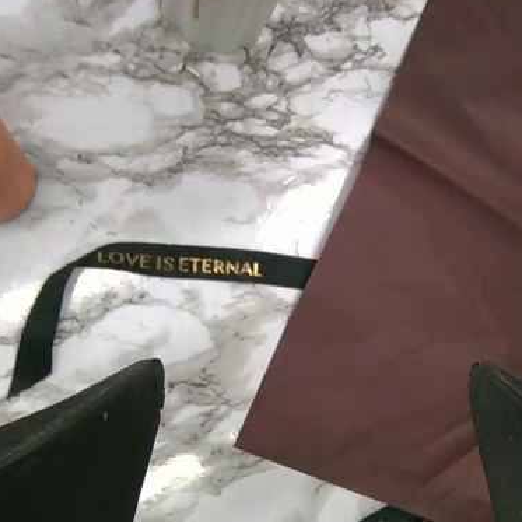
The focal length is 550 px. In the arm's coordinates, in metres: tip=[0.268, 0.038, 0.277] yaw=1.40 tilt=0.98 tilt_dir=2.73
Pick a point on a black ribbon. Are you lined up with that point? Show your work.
Black ribbon: pixel (175, 262)
Spot straight below the gripper: (206, 352)
Error right in the image: about -0.023 m
Error up in the image: about 0.064 m
Image right, in the arm's axes = (cos(yaw), sin(yaw)) = (cos(1.40), sin(1.40)) = (0.170, 0.985)
Image up, in the arm's axes = (-sin(yaw), cos(yaw)) = (-0.985, 0.170)
Move = error right * image right + error up * image up = -0.023 * (0.170, 0.985) + 0.064 * (-0.985, 0.170) = (-0.067, -0.012) m
Target = tip + move = (0.268, 0.038) + (-0.067, -0.012) = (0.201, 0.026) m
Length of the move = sqrt((-0.067)^2 + (-0.012)^2) = 0.068 m
Lined up (within 0.02 m)? 0.068 >= 0.02, so no
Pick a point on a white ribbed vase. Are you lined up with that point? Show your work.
White ribbed vase: pixel (219, 3)
Spot straight below the gripper: (206, 352)
Error right in the image: about -0.005 m (measured parallel to the ground, though from here the point appears right of the landing spot)
Error up in the image: about 0.217 m
Image right, in the arm's axes = (cos(yaw), sin(yaw)) = (cos(1.40), sin(1.40)) = (0.170, 0.985)
Image up, in the arm's axes = (-sin(yaw), cos(yaw)) = (-0.985, 0.170)
Move = error right * image right + error up * image up = -0.005 * (0.170, 0.985) + 0.217 * (-0.985, 0.170) = (-0.215, 0.032) m
Target = tip + move = (0.268, 0.038) + (-0.215, 0.032) = (0.053, 0.070) m
Length of the move = sqrt((-0.215)^2 + 0.032^2) = 0.217 m
Lined up (within 0.02 m)? 0.217 >= 0.02, so no
